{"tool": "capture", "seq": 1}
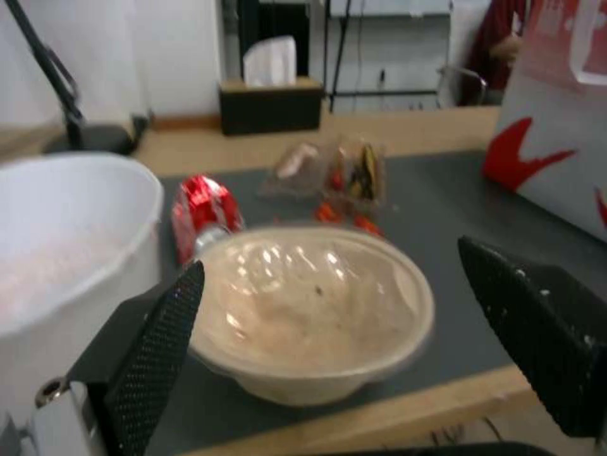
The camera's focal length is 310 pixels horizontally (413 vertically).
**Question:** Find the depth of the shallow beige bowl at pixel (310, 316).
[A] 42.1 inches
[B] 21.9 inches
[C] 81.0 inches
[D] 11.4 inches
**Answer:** D

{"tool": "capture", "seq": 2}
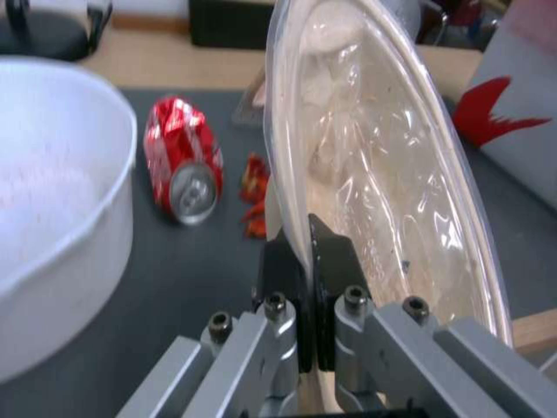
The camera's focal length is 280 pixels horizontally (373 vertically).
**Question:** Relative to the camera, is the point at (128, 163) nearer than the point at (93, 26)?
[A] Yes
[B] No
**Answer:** A

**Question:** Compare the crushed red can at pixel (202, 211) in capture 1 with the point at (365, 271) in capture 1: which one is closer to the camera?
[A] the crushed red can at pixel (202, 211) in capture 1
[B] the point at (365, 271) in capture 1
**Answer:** B

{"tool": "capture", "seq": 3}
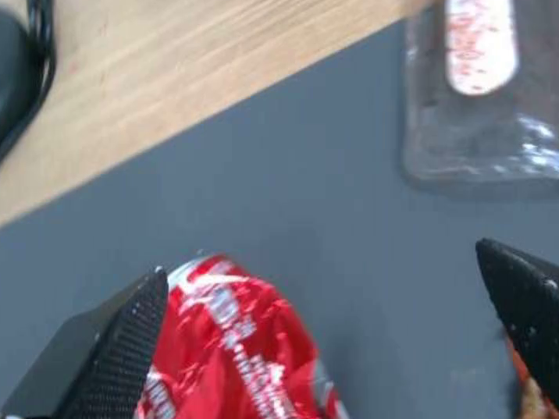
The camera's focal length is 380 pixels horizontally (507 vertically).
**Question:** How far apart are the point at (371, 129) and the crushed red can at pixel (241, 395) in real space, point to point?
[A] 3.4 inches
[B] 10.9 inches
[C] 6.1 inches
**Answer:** C

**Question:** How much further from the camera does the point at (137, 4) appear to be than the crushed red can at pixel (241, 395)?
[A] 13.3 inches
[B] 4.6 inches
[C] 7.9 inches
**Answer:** C

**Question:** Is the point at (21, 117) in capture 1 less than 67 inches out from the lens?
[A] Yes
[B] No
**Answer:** A

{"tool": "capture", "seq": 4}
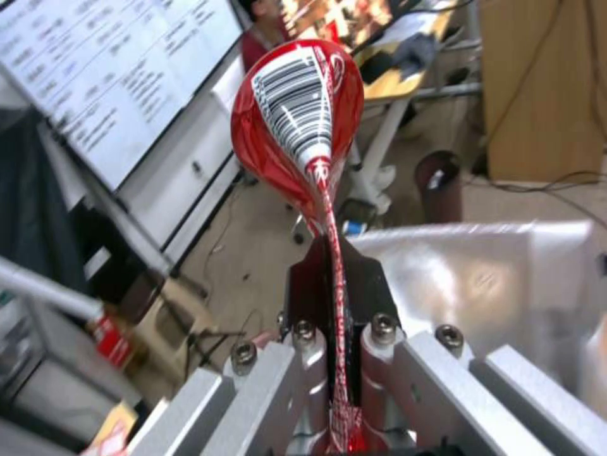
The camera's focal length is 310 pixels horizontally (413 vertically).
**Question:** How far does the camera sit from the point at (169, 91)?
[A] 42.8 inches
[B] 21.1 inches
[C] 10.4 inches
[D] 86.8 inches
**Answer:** D

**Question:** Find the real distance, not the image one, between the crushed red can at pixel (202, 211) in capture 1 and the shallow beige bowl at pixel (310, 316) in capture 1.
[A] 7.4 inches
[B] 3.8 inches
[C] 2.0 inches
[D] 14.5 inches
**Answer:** A

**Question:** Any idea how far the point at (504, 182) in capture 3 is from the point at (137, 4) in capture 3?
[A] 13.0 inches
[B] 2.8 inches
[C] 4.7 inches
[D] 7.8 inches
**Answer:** A

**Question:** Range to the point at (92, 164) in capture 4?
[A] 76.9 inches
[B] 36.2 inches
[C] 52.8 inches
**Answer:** A

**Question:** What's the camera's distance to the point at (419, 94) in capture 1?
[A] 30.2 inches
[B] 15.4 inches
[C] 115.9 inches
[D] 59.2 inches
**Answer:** C

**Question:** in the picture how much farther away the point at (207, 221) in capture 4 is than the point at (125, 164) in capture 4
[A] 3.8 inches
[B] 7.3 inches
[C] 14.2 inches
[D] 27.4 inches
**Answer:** D

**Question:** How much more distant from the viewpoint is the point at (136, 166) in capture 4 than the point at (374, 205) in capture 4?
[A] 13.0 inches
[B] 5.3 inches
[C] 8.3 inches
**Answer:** A

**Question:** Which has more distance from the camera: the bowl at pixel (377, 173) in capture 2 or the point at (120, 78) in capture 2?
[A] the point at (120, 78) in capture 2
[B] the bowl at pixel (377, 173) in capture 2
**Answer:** A

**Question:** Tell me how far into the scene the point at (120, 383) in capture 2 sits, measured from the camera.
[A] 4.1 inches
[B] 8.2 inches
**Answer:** B

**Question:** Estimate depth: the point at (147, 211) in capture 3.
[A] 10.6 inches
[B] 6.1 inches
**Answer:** A

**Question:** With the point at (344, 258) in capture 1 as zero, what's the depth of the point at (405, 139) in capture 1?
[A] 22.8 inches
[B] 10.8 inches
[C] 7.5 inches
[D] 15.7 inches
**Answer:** D

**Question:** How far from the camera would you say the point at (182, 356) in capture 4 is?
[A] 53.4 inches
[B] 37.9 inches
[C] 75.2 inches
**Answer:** C

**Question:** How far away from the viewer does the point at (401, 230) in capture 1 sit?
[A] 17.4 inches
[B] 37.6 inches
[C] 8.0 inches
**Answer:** A

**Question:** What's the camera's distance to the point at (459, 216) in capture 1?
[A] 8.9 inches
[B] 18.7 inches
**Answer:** B

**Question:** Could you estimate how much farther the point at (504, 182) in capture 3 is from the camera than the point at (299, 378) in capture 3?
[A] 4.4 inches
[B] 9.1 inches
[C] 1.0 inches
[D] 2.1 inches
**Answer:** D

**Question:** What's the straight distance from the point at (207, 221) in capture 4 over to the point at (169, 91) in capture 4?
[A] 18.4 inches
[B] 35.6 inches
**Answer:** B

